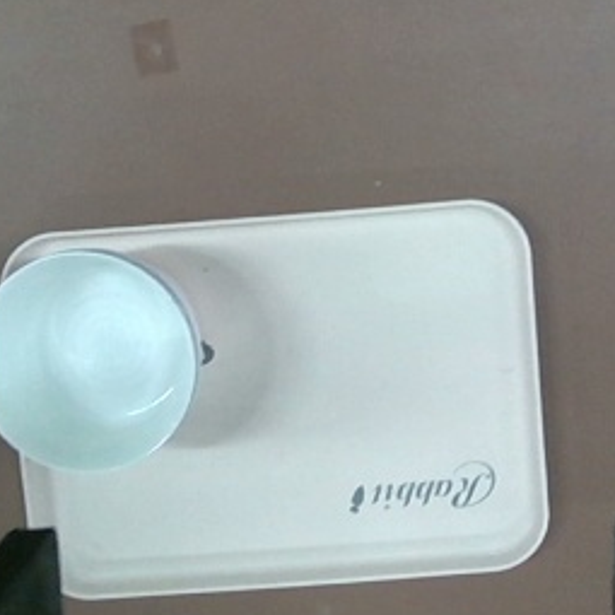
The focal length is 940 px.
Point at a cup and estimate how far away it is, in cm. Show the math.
Pixel: (85, 348)
Endpoints: (86, 252), (86, 469)
Size in pixels = 469 - 252 = 217 px
Actual size ≈ 11.6 cm
Depth = focal length · actual size / size in pixels = 940 · 11.6 / 217 = 50.2 cm
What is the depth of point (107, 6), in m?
0.536
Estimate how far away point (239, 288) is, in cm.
54.7
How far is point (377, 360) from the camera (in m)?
0.549
